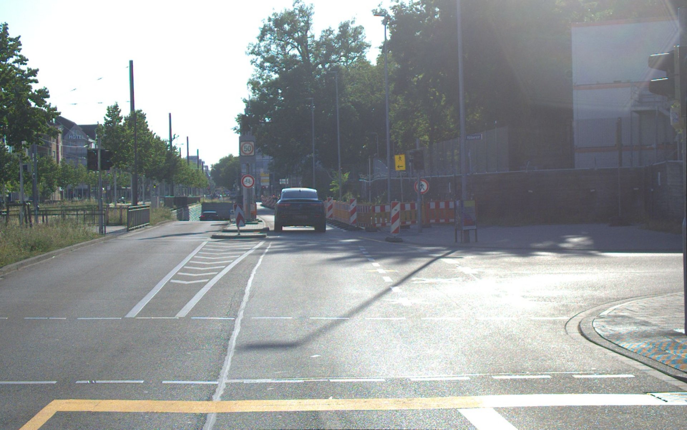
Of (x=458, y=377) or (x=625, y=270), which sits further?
(x=625, y=270)

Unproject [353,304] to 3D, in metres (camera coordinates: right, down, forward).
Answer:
(0.17, 1.30, 17.06)

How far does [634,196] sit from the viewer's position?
156 feet

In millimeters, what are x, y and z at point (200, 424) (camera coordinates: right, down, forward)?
(-964, 1453, 8412)

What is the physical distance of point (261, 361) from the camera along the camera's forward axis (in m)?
11.4

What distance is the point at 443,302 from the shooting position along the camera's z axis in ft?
57.2

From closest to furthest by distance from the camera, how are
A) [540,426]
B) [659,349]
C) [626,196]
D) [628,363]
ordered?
[540,426] → [628,363] → [659,349] → [626,196]

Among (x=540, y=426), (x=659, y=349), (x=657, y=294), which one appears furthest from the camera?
(x=657, y=294)

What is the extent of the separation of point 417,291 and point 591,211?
29730mm

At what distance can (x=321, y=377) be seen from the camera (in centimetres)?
1061

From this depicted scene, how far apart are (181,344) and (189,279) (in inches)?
345

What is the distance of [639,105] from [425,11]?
22.1 m

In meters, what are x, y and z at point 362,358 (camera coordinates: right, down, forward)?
(0.20, 1.39, 11.64)

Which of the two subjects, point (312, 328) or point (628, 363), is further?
point (312, 328)

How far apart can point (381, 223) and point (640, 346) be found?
3638 centimetres

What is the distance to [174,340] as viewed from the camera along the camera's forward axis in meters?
12.8

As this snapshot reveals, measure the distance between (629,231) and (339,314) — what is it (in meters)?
25.1

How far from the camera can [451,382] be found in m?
10.2

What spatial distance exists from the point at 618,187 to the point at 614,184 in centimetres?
22

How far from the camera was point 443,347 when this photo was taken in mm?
12565

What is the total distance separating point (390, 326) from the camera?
47.5 ft

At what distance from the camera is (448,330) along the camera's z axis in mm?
14088

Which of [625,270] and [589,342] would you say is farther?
[625,270]
